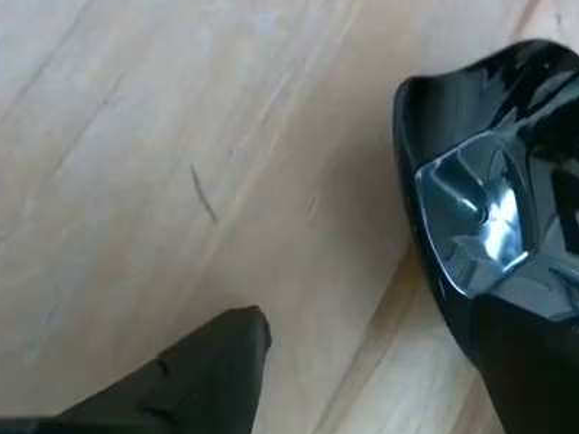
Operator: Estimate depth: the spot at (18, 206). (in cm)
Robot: 8.6 cm.
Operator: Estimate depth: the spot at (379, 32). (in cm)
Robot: 12.2 cm.
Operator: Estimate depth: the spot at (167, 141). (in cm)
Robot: 9.7 cm.
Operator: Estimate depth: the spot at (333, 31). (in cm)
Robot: 11.5 cm.
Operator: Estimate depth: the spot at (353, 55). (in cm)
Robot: 11.8 cm.
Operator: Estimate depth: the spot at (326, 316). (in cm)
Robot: 11.5 cm.
